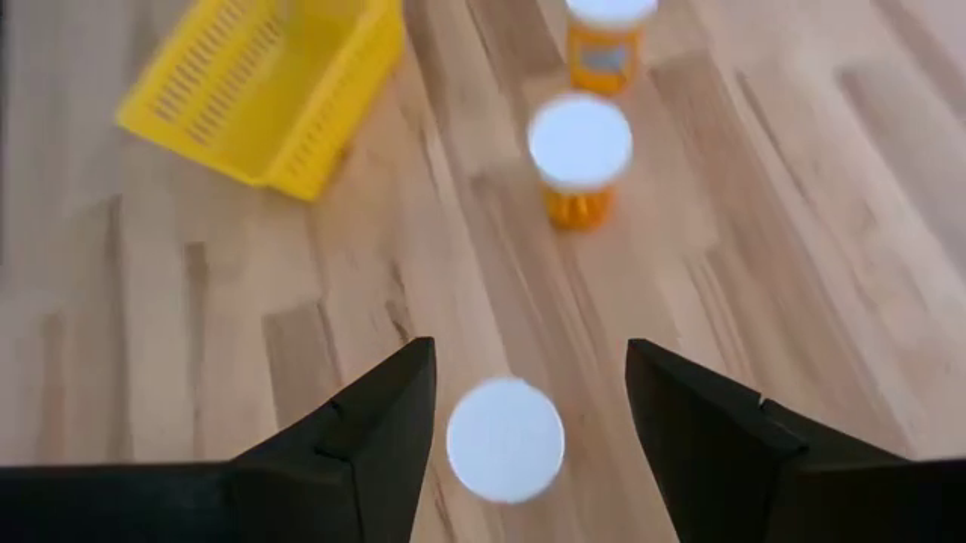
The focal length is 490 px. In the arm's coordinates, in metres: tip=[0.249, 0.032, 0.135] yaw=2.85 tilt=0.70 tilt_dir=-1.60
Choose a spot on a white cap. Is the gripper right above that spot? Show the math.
White cap: at (504, 432)
Where the gripper would land: (576, 397)
Gap right in the picture ≈ -0.023 m
Gap up in the picture ≈ -0.016 m
Picture right, in the arm's axes = (cos(yaw), sin(yaw)) = (cos(2.85), sin(2.85)) = (-0.958, 0.287)
Picture up, in the arm's axes = (-sin(yaw), cos(yaw)) = (-0.287, -0.958)
Move = gap right · picture right + gap up · picture up = -0.023 · (-0.958, 0.287) + (-0.016) · (-0.287, -0.958) = (0.027, 0.009) m
New position = tip + move = (0.249, 0.032) + (0.027, 0.009) = (0.276, 0.041) m
Distance to move = √(0.027² + 0.009²) = 0.028 m
Lined up (within 0.02 m)? 0.028 ≥ 0.02, so no
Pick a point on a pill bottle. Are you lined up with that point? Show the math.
Pill bottle: at (606, 24)
Where the gripper would land: (576, 397)
Gap right in the picture ≈ 0.025 m
Gap up in the picture ≈ 0.167 m
Picture right, in the arm's axes = (cos(yaw), sin(yaw)) = (cos(2.85), sin(2.85)) = (-0.958, 0.287)
Picture up, in the arm's axes = (-sin(yaw), cos(yaw)) = (-0.287, -0.958)
Move = gap right · picture right + gap up · picture up = 0.025 · (-0.958, 0.287) + 0.167 · (-0.287, -0.958) = (-0.072, -0.153) m
New position = tip + move = (0.249, 0.032) + (-0.072, -0.153) = (0.177, -0.121) m
Distance to move = √((-0.072)² + (-0.153)²) = 0.169 m
Lined up (within 0.02 m)? 0.169 ≥ 0.02, so no
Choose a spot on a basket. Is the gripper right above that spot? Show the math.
Basket: at (249, 98)
Where the gripper would land: (576, 397)
Gap right in the picture ≈ -0.210 m
Gap up in the picture ≈ 0.197 m
Picture right, in the arm's axes = (cos(yaw), sin(yaw)) = (cos(2.85), sin(2.85)) = (-0.958, 0.287)
Picture up, in the arm's axes = (-sin(yaw), cos(yaw)) = (-0.287, -0.958)
Move = gap right · picture right + gap up · picture up = -0.210 · (-0.958, 0.287) + 0.197 · (-0.287, -0.958) = (0.145, -0.249) m
New position = tip + move = (0.249, 0.032) + (0.145, -0.249) = (0.394, -0.217) m
Distance to move = √(0.145² + (-0.249)²) = 0.288 m
Lined up (within 0.02 m)? 0.288 ≥ 0.02, so no
